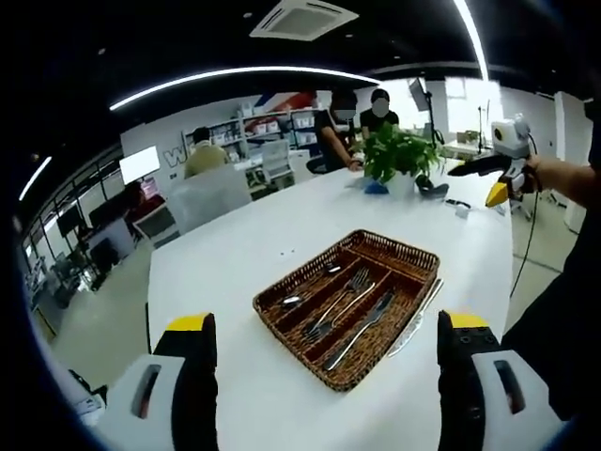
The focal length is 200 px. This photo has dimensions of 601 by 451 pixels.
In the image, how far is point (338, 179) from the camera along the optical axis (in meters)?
1.211

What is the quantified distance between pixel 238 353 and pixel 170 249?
27.92 inches

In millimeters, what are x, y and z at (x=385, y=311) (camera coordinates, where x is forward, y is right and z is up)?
(354, 131, -158)

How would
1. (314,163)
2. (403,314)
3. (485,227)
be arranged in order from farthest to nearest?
(314,163) > (485,227) > (403,314)

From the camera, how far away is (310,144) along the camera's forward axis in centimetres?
500.7

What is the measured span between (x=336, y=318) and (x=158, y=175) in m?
5.252

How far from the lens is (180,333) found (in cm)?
7.3

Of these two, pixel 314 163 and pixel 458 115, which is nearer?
pixel 314 163

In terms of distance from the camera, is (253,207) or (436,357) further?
(253,207)

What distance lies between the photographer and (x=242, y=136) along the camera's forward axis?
428.7cm

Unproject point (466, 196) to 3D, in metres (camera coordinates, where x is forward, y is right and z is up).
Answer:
(0.764, 0.718, 0.169)

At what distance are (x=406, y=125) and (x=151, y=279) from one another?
5.859 metres

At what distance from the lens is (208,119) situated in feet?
12.274

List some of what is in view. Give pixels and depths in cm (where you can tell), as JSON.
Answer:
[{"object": "potted green plant", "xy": [398, 158], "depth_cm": 70.1}, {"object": "spoon", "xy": [298, 299]}, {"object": "brown wicker cutlery tray", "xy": [404, 246], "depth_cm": 46.0}, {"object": "white table", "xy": [235, 254], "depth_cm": 62.8}, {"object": "knife", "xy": [365, 327], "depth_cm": 32.9}]

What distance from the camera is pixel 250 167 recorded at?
106.55 inches

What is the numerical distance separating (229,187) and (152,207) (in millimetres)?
1049

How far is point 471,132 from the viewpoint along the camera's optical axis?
8.837ft

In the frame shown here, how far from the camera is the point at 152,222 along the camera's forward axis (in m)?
1.350
